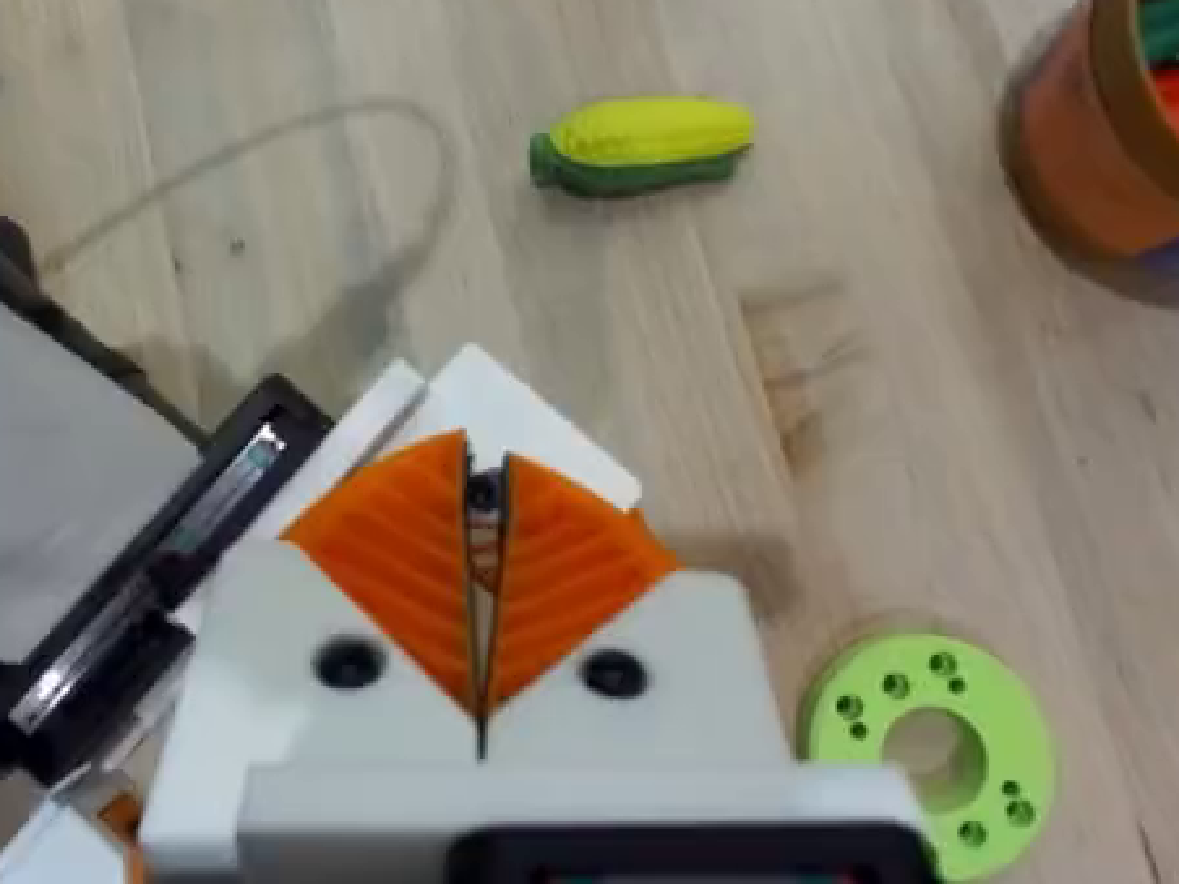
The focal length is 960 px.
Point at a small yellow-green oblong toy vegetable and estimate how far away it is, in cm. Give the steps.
Pixel: (635, 144)
Endpoints: (530, 146), (749, 146)
Apparent size = 749 − 530 = 219 px
Actual size ≈ 8.9 cm
Depth = focal length × actual size ÷ apparent size = 960 × 8.9 ÷ 219 = 39.0 cm
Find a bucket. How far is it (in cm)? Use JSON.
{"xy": [1156, 228], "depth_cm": 33.8}
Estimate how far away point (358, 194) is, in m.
0.412
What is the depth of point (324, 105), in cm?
41.8
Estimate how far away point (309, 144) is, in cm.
41.5
